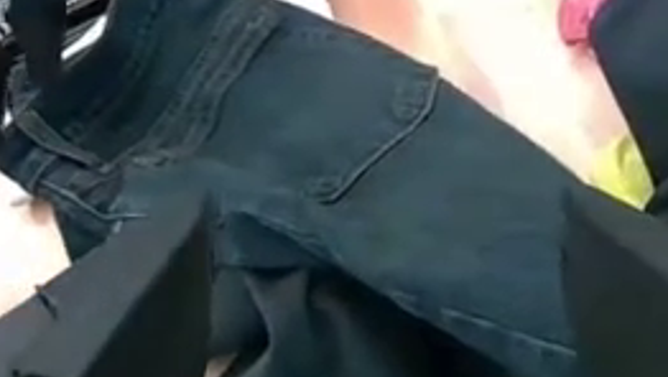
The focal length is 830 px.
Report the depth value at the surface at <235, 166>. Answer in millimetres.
453 mm

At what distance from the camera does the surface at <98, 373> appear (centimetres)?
6.3 cm

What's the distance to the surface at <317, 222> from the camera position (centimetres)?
38.6 cm

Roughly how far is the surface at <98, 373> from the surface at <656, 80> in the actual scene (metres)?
0.362 m

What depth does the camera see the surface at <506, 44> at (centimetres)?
54.4 cm

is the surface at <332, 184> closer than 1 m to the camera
Yes

